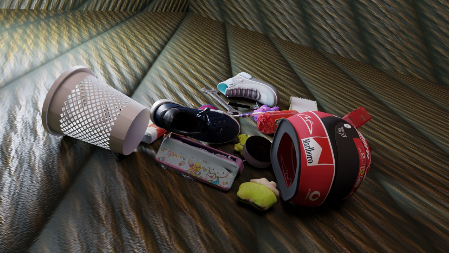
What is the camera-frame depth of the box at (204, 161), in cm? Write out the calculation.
Edge pixels: (162, 140), (241, 173)
Actual size across the line of sight ≈ 21.9 cm
Size in the image = √((241 − 162)² + (173 − 140)²) = 86 px
Focal length ≈ 320 px
Depth = focal length × actual size / size in the image = 320 × 21.9 / 86 = 81.5 cm
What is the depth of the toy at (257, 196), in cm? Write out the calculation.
Edge pixels: (239, 185), (276, 201)
Actual size across the line of sight ≈ 9.5 cm
Size in the image = √((276 − 239)² + (201 − 185)²) = 40 px
Depth = focal length × actual size / size in the image = 320 × 9.5 / 40 = 76.0 cm
